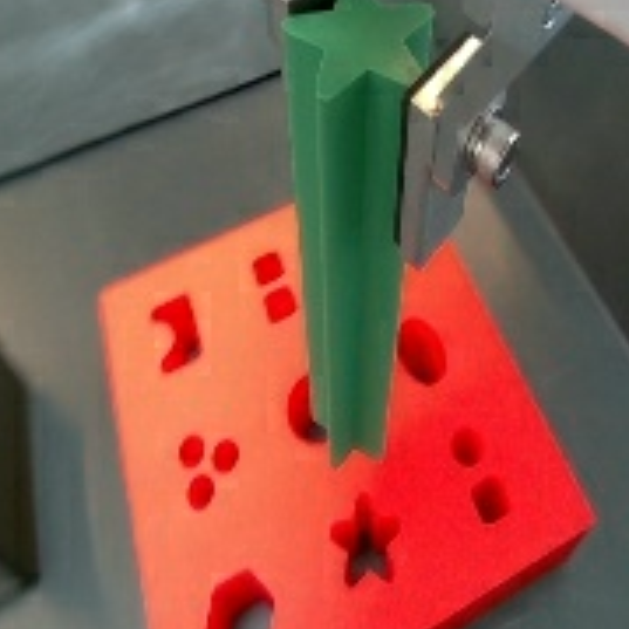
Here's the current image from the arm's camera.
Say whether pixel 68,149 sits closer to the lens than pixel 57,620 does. no
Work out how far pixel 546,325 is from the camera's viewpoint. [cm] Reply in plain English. It's 39.2cm away.
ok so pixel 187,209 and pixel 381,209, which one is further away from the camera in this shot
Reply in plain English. Pixel 187,209, I'd say.
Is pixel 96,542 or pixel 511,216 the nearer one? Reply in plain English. Pixel 96,542 is nearer the lens.
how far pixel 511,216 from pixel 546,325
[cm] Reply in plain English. Roughly 8.1cm in a straight line.
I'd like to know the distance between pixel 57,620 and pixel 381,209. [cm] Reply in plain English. Best guess: 30.3cm.
